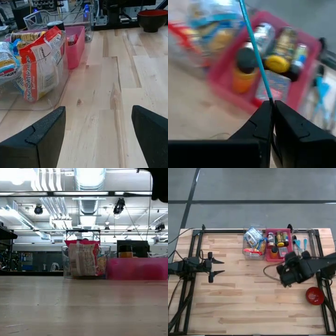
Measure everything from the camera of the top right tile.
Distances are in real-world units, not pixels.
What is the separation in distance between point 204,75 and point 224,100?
77 mm

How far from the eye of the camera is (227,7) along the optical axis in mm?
329

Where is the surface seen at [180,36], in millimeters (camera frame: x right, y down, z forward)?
(-116, -78, 254)

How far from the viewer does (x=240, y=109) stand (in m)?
0.344

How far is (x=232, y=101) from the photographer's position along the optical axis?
1.078ft

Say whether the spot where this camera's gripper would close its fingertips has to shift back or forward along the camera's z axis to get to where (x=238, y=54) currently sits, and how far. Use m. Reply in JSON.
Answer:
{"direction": "forward", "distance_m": 0.165}

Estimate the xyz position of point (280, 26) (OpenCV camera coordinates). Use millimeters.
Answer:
(78, -156, 410)

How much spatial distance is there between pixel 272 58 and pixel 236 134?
288 millimetres

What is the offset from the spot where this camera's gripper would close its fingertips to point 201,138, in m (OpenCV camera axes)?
(-0.116, 0.088, 0.195)

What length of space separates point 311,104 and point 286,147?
0.338 m

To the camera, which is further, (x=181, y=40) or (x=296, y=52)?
(x=296, y=52)

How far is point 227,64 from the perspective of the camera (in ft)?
1.156

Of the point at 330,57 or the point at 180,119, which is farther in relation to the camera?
the point at 330,57

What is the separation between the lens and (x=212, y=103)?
0.338 meters

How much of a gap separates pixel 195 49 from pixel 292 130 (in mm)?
267

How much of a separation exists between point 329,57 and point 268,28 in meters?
0.213

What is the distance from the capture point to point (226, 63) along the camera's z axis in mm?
348

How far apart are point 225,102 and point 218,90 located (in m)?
0.047

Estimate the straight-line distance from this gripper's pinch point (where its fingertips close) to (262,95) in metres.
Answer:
0.211

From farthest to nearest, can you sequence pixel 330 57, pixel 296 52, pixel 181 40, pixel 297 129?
pixel 330 57 → pixel 296 52 → pixel 181 40 → pixel 297 129

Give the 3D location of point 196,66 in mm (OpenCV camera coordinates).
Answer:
(-122, -39, 342)

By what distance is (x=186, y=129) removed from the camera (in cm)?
30.4

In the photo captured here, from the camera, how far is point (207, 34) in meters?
0.339

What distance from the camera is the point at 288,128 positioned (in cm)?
6.9

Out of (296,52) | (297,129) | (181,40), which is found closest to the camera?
(297,129)

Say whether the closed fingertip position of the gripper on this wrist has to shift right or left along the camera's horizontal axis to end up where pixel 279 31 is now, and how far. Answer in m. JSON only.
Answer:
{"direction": "right", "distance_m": 0.052}

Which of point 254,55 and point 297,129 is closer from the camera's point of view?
point 297,129
